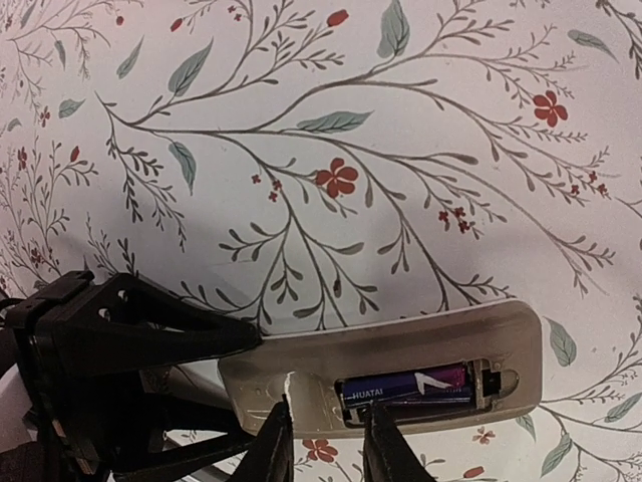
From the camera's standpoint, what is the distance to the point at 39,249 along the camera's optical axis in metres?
0.192

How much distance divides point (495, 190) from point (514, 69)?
0.157 ft

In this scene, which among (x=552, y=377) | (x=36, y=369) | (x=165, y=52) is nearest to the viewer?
(x=36, y=369)

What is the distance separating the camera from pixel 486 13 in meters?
0.103

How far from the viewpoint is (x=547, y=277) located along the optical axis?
0.371 ft

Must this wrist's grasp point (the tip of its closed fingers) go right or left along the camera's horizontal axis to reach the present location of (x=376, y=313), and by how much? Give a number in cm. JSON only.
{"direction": "right", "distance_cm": 2.0}

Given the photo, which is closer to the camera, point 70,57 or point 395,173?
point 395,173

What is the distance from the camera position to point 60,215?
0.179 metres

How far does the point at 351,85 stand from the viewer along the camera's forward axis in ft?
0.402

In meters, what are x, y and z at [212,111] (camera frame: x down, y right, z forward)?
(-0.056, -0.049, 0.139)

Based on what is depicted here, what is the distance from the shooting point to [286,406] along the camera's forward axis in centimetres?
8.8

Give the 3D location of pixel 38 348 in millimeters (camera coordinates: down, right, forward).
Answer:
(41, -106, 93)

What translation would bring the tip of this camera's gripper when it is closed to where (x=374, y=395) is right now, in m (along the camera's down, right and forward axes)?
(0.003, 0.017, 0.018)

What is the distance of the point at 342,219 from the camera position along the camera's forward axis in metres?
0.131

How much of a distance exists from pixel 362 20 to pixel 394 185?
6.8 centimetres

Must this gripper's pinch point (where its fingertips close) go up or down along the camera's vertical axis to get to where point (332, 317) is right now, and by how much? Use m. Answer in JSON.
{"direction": "up", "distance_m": 0.020}

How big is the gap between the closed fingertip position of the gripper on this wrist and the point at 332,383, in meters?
0.023

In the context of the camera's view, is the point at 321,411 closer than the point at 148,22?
Yes

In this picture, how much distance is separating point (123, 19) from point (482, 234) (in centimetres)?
21.6

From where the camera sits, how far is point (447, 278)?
0.406 ft

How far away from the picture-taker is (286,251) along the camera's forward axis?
139mm

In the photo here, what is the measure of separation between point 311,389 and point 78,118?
199 mm

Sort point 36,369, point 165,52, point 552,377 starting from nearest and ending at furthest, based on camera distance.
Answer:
1. point 36,369
2. point 552,377
3. point 165,52

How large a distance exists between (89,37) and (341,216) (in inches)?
7.69

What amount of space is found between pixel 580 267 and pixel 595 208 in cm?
2.4

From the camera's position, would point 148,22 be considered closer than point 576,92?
No

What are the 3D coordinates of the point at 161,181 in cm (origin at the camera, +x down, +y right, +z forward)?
(-2.8, -7.8, 15.2)
